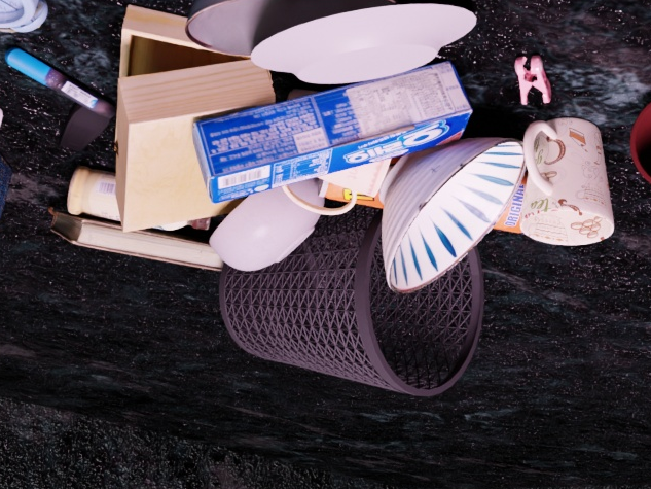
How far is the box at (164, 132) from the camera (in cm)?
88.0
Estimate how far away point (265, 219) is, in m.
0.956
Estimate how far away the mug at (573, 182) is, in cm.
84.5
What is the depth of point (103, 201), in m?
1.065
